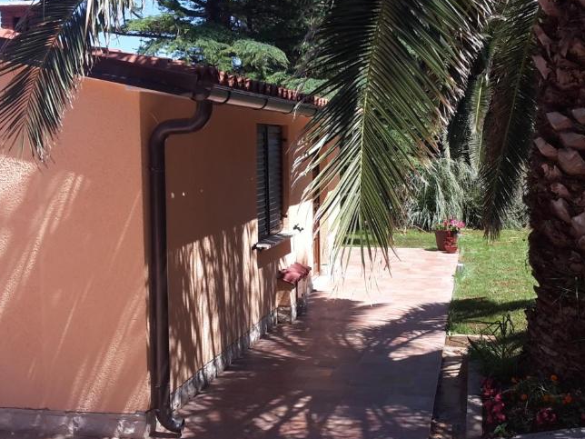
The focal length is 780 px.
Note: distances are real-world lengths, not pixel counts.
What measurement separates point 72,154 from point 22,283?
115 centimetres

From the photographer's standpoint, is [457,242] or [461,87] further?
[457,242]

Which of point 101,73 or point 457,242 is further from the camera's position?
point 457,242

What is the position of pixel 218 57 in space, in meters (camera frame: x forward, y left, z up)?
(21.22, 2.03, 4.43)

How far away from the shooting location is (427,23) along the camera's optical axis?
4929mm

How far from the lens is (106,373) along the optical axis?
624 cm

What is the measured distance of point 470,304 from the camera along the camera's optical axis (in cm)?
1136

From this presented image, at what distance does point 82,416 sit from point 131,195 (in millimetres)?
1847

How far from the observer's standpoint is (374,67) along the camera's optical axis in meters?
4.79

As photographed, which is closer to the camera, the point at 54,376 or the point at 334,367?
the point at 54,376

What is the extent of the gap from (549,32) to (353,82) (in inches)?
71.1

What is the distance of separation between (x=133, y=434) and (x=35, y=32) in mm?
3181

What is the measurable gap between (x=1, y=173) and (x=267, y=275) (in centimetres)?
401

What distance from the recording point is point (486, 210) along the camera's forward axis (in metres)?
8.43

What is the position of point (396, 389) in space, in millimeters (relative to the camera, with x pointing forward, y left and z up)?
(7337, -984, -1607)

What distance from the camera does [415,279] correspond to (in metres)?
13.3

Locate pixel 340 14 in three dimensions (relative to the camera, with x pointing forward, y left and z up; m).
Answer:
(5.08, -0.31, 1.34)

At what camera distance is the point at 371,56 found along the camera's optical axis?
483 cm

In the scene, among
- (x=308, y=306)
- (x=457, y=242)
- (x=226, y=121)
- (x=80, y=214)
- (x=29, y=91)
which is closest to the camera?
(x=29, y=91)

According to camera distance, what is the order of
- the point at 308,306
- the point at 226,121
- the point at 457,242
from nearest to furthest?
the point at 226,121 < the point at 308,306 < the point at 457,242

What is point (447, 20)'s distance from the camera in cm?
494

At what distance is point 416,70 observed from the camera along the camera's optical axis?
482 cm

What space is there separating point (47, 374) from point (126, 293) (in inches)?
38.5
